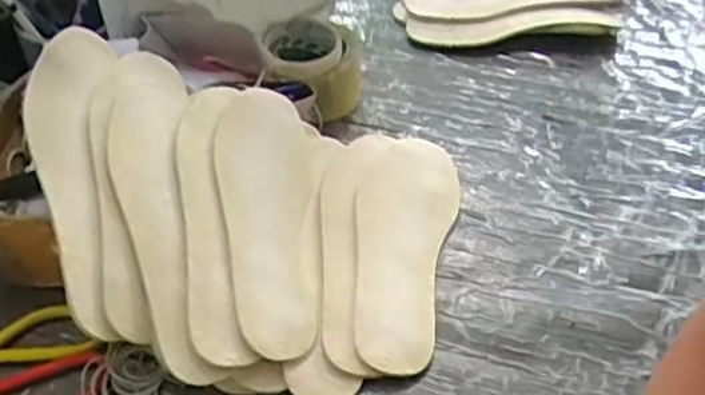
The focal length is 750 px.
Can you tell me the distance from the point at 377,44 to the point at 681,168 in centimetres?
36.3

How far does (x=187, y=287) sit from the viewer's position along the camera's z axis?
57.0cm

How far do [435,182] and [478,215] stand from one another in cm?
5.1

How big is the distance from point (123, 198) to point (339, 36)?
306 millimetres

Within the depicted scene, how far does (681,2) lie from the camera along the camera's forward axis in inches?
36.57

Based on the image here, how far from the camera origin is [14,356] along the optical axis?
587mm

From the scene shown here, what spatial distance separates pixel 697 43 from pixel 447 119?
318 millimetres

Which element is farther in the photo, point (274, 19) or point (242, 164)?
point (274, 19)

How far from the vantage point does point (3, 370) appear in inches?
22.88

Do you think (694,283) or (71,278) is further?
(694,283)

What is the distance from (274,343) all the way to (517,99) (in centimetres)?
39.8

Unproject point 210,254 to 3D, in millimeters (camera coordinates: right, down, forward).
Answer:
(-112, 45, 588)

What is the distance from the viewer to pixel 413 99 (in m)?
0.81

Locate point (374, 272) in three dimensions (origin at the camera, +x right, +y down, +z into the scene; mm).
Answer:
(19, 65, 644)

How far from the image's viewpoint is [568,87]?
0.82 meters

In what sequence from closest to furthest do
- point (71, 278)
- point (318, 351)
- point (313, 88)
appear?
point (71, 278) → point (318, 351) → point (313, 88)

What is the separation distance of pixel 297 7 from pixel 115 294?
35.4 centimetres

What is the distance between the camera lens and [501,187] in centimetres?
73.2

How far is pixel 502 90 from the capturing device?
0.82 metres

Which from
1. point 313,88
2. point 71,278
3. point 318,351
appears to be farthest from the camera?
point 313,88

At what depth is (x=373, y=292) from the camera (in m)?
0.62

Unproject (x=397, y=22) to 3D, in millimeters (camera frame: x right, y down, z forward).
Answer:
(54, -210, 897)
